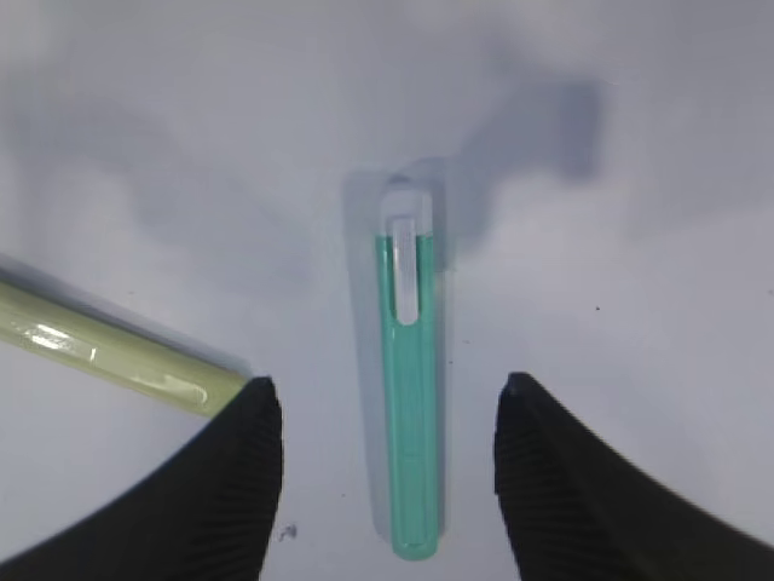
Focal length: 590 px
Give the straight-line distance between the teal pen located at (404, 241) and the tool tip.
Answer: Distance is 4.7 cm.
